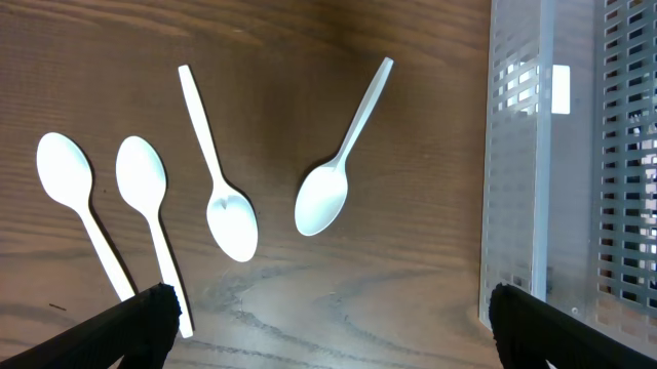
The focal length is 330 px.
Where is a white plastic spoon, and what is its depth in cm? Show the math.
Position in the image: (231, 216)
Edge pixels: (180, 67), (245, 260)
Size in the image = √((245 - 180)² + (260 - 67)²) = 204 px
True size ≈ 17.1 cm
Depth = focal length · true size / size in the image = 330 · 17.1 / 204 = 27.7 cm
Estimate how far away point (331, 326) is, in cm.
28.3
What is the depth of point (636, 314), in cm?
27.0
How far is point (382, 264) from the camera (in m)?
0.288
